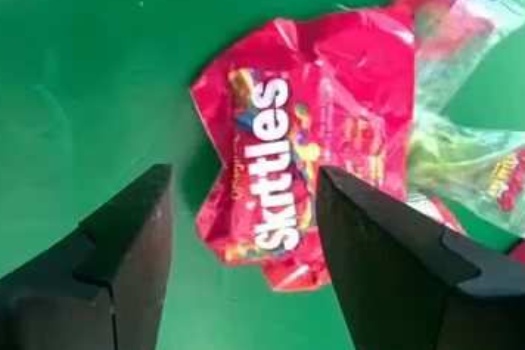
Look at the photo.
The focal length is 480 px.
For this image, determine the depth of the red candy packet at pixel column 304, row 93.
A) 0.045 meters
B) 0.079 meters
C) 0.140 meters
C
Along the gripper's own up/down axis, how far is the red candy packet at pixel column 304, row 93 from the gripper's pointing line (meters)?
Up by 0.011 meters.
Would the gripper have to move left or right to meet the red candy packet at pixel column 304, row 93?
A) left
B) right
B
